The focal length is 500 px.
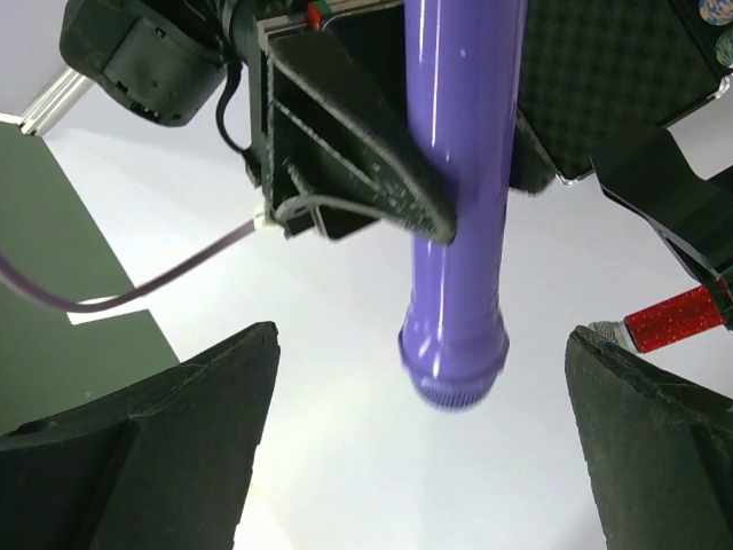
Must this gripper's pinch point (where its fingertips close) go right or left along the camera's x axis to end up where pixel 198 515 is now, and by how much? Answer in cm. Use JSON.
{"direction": "left", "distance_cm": 4.9}

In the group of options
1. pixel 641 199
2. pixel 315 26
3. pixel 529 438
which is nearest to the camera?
pixel 315 26

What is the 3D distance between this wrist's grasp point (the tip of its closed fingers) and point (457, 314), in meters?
0.044

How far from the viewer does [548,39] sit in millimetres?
567

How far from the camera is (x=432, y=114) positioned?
0.457ft

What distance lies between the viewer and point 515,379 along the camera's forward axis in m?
0.697

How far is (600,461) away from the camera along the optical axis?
0.114m

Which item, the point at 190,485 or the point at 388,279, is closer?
the point at 190,485

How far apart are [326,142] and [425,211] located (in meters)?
0.049

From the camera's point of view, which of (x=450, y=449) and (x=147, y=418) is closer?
(x=147, y=418)

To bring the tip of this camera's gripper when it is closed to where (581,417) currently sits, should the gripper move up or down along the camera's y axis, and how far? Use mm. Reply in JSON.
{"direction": "down", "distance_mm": 19}

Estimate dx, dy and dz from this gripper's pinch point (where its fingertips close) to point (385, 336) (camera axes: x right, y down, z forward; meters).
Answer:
(0.015, 0.075, 0.620)

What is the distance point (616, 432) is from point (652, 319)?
378 millimetres

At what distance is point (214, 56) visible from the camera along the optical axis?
0.799 ft

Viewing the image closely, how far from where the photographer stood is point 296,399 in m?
0.840

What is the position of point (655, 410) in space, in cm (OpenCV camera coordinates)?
(5.4, 2.5, 8.6)

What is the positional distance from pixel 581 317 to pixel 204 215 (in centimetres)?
62.7

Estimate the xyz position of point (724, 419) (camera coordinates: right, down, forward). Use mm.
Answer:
(57, 23, 73)

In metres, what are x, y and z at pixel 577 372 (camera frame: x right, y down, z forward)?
(0.058, 0.027, 0.131)

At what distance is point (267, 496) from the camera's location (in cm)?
88.3

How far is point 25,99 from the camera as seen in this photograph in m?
0.949

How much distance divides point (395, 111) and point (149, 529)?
0.129 meters

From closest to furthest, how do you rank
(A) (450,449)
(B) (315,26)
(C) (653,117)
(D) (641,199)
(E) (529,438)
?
(B) (315,26) → (D) (641,199) → (C) (653,117) → (E) (529,438) → (A) (450,449)

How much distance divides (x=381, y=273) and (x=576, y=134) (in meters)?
0.337

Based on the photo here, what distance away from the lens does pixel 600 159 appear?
0.217m

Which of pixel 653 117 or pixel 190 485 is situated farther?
pixel 653 117
